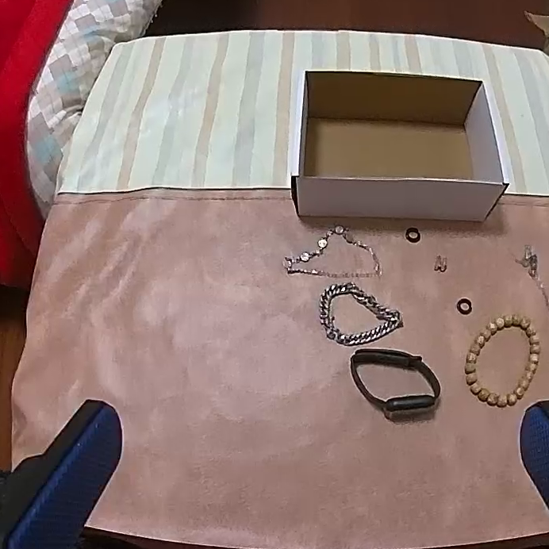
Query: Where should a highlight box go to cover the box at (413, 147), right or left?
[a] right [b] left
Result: a
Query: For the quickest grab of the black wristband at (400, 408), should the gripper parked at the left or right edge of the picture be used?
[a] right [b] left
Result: a
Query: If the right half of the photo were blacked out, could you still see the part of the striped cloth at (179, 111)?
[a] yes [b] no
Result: a
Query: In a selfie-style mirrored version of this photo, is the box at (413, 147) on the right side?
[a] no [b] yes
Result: a
